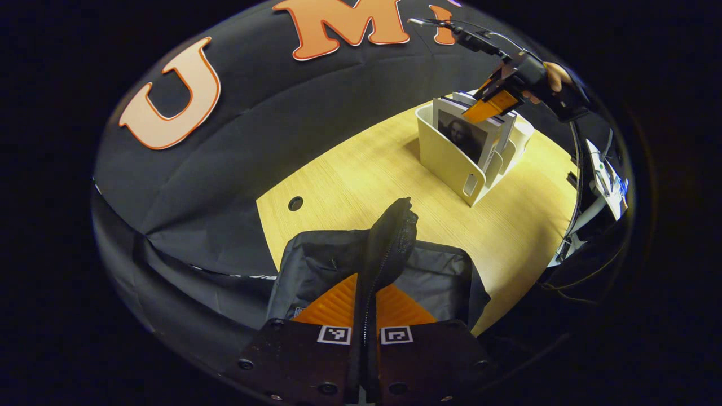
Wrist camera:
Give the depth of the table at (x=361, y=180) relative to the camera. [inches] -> Approx. 21.9 inches.
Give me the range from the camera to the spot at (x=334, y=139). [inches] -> Approx. 24.2 inches.
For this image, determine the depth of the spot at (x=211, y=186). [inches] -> Approx. 17.7 inches.
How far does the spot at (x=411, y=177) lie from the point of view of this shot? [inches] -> Approx. 20.3 inches.
